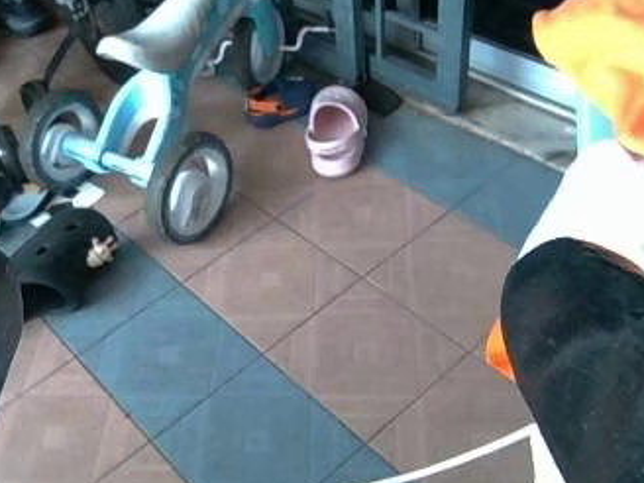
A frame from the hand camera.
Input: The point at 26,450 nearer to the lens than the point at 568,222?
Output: no
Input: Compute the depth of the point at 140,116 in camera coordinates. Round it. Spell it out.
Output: fifty inches
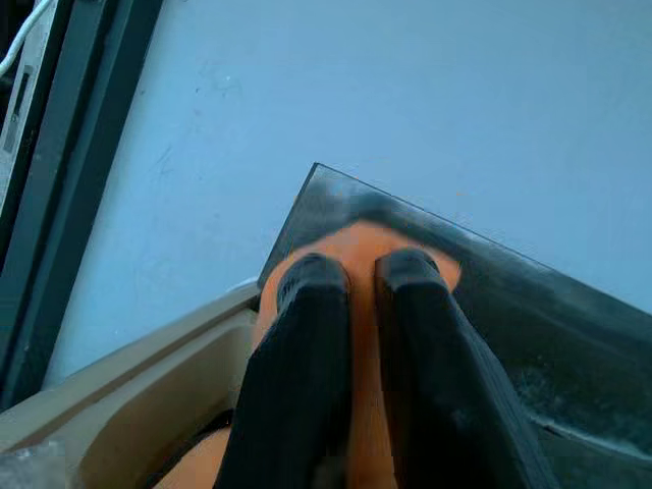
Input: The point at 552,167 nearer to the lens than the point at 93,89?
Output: yes
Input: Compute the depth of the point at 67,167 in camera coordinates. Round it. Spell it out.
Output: twenty-three inches
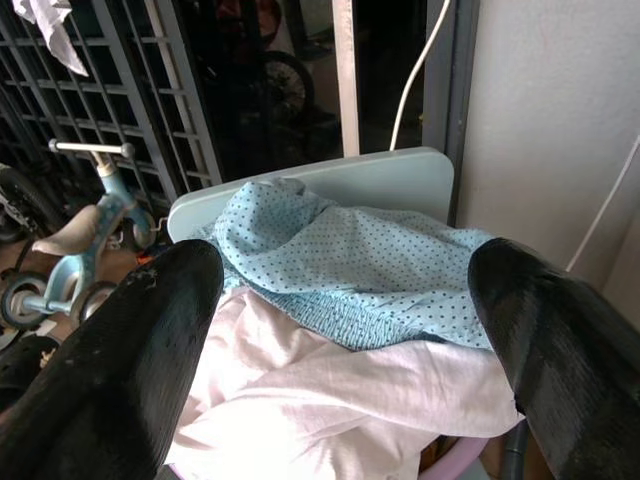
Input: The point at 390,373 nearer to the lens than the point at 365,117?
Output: yes
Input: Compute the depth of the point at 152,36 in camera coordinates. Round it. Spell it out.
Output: forty-three inches
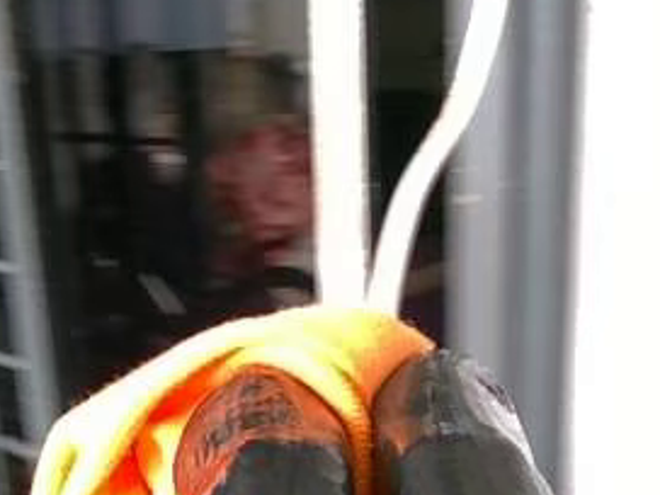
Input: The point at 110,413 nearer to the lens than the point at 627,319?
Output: yes
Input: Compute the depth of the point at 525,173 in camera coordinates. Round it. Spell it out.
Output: twenty-nine inches
